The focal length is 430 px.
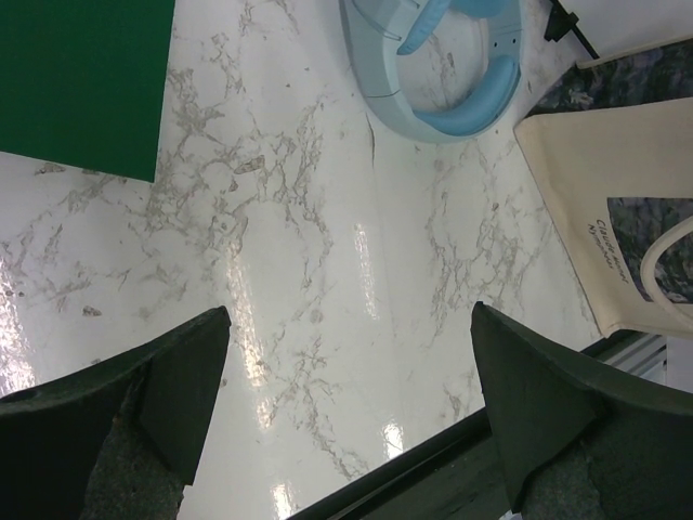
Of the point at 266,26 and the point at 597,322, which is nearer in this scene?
the point at 266,26

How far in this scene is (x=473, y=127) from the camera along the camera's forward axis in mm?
393

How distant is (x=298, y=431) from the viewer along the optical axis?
1.188ft

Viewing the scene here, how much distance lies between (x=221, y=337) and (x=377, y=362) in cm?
27.8

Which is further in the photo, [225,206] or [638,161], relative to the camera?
[638,161]

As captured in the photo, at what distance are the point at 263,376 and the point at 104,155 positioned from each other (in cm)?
19.5

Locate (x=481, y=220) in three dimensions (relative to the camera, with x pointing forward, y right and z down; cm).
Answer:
(46.4, 14.1, -4.5)

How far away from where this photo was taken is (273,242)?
33.6 cm

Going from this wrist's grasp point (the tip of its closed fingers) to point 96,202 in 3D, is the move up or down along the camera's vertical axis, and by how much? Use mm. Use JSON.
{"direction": "up", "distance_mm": 57}

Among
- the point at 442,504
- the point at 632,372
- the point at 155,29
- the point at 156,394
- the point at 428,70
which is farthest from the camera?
the point at 632,372

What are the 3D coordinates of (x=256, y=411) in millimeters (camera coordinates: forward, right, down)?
(340, -77, 120)

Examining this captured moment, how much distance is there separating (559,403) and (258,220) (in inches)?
10.92

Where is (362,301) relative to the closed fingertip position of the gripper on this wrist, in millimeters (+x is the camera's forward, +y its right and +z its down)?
(237, 11, 18)

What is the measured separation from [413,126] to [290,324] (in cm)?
19.5

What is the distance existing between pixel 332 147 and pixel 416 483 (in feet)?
1.145

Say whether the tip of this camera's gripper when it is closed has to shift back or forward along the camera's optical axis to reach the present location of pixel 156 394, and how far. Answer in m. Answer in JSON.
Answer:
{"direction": "back", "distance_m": 0.053}

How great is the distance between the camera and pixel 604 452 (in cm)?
6.7

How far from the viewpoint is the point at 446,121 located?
38.0 centimetres

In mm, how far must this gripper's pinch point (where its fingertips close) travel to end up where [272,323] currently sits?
204

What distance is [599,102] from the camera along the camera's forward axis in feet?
1.612

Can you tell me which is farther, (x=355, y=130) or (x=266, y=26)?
(x=355, y=130)

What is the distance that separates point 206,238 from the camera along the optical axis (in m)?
0.308

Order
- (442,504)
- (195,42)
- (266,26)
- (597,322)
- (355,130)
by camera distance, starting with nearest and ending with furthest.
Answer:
(195,42)
(266,26)
(355,130)
(442,504)
(597,322)

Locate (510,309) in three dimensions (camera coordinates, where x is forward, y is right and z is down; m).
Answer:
(0.504, 0.188, 0.057)

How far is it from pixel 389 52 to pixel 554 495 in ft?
1.016

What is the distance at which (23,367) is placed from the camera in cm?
25.5

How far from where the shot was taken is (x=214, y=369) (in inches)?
5.30
